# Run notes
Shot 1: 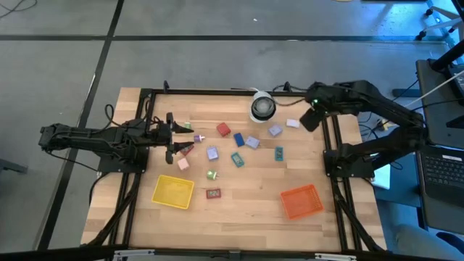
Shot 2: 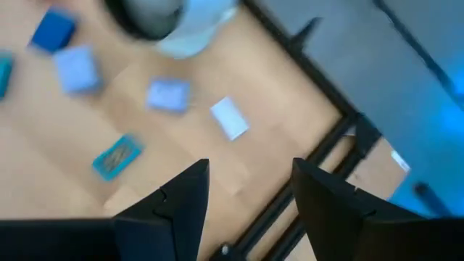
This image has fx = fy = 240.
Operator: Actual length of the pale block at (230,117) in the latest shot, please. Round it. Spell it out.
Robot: six centimetres
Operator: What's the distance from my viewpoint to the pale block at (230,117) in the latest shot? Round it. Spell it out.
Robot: thirty-seven centimetres
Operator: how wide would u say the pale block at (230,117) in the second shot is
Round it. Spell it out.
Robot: four centimetres
